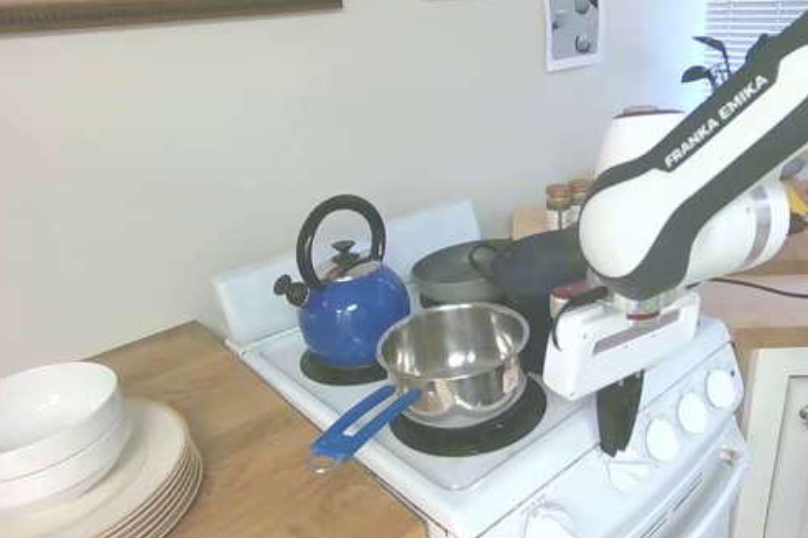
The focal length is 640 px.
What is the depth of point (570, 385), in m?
0.578
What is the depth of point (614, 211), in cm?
45.6
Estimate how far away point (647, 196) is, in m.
0.439
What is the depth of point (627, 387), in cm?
65.1
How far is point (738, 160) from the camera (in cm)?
39.0
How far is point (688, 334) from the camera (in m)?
0.686
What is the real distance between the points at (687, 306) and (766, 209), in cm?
19.8
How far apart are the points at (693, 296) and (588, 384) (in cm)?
15.5
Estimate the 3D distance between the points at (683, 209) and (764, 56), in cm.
10.2
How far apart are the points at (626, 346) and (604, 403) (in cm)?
7.5
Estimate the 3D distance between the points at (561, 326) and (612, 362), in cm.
7.6
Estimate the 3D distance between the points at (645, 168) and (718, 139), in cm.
5.5
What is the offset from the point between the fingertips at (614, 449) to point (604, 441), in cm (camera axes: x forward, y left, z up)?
-0.6, 1.2, 1.0
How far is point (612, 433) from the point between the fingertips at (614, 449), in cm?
3.2
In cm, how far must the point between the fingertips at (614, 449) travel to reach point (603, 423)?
3.8
